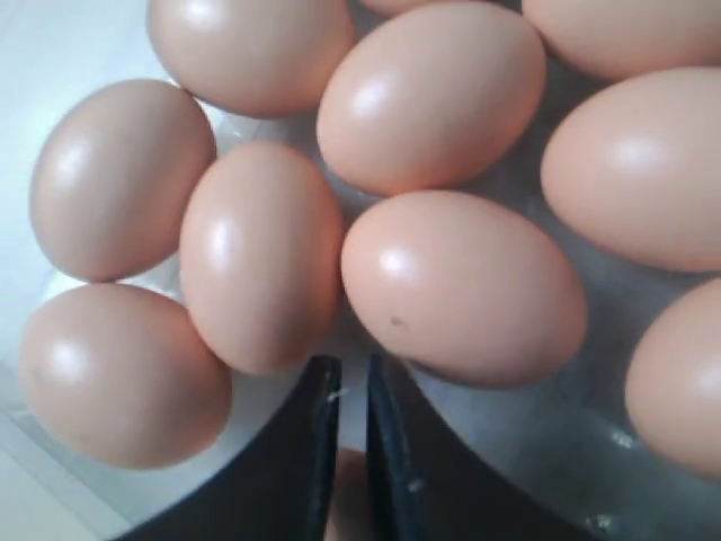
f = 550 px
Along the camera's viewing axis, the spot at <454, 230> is 11.3cm out.
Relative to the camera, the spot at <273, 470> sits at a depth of 7.4cm.
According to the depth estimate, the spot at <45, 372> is 12.9cm from the camera.
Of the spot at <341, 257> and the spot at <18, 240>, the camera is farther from the spot at <18, 240>.
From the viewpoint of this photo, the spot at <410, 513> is 6.8cm away.
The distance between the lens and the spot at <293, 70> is 13.7cm.
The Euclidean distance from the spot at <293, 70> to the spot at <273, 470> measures 9.7cm.
